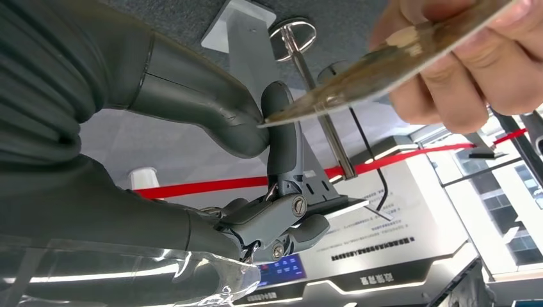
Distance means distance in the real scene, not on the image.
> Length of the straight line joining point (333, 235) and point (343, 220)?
Best guess: 0.50 m.
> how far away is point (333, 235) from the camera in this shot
Its depth is about 6.68 m.
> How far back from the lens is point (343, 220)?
I'd say 6.46 m.
